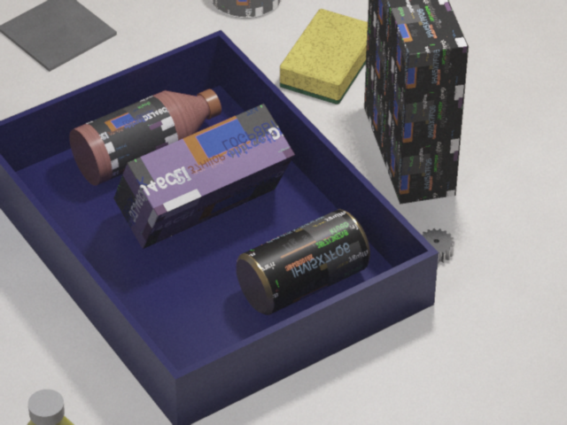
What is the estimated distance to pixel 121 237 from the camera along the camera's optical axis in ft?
7.39

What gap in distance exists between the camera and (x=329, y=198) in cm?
229.0

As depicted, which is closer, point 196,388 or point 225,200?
point 196,388

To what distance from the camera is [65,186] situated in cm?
230.4

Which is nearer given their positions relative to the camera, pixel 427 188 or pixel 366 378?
pixel 366 378

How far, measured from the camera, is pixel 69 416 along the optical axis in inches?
82.15

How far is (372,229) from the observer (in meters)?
2.23

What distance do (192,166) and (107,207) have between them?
0.13 m

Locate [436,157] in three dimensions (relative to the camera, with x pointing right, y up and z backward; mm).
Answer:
(157, 57, -2254)

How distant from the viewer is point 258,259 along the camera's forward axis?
2139 mm

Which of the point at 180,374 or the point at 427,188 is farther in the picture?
the point at 427,188

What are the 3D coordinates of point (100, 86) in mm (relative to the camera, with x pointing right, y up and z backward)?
(-193, 133, -2312)

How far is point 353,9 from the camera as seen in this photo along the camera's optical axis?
251.8cm

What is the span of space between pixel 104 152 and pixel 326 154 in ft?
0.75

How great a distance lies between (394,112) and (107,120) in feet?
0.98

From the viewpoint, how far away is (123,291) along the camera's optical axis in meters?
2.20

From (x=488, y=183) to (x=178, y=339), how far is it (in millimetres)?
390

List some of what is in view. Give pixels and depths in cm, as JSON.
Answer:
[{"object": "can", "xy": [303, 261], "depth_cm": 214.7}, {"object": "bottle", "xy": [138, 132], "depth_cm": 228.1}]
